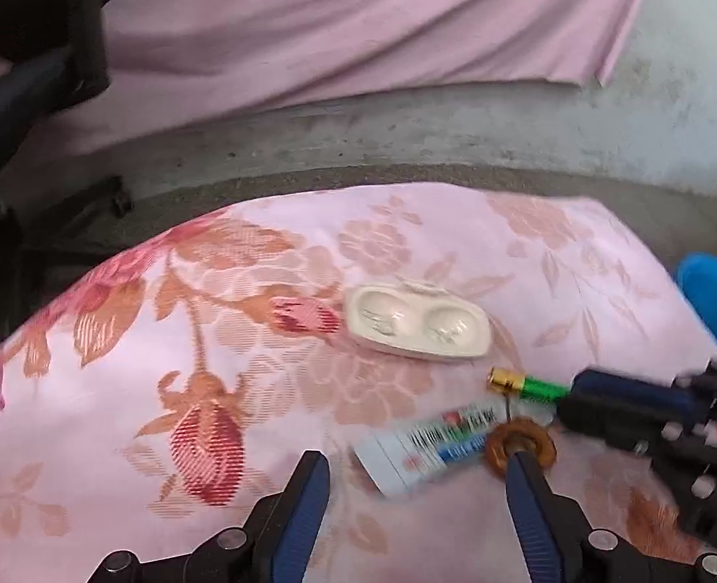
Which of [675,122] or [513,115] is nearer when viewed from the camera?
[513,115]

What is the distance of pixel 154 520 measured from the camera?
0.09 metres

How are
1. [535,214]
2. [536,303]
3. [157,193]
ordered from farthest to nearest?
[157,193] > [535,214] > [536,303]

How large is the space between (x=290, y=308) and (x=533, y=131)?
1273 mm

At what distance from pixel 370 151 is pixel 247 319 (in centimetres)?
102.0

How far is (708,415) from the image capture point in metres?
0.11

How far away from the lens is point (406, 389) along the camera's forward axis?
0.471 feet

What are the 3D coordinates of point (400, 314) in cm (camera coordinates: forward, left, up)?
(15.5, -1.6, -0.9)

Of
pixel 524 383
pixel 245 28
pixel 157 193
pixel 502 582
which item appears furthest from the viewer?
pixel 157 193

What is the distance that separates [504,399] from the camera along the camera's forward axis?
5.76 inches

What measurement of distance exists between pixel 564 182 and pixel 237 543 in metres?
1.50

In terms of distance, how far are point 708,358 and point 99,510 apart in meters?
0.30

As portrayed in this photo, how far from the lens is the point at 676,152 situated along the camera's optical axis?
1356 millimetres

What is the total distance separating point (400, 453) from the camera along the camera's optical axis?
0.402 ft

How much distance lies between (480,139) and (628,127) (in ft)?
2.17

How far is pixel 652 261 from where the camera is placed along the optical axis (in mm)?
225

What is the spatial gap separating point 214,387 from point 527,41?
1.07 metres

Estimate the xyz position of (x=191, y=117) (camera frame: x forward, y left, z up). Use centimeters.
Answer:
(76.3, 36.4, 38.2)

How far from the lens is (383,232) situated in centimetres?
19.4

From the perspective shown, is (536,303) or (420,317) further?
(536,303)

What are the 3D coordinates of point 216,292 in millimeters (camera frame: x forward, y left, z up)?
(155, 56, 1)

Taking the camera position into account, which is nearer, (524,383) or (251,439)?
(251,439)

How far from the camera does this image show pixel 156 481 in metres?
0.10
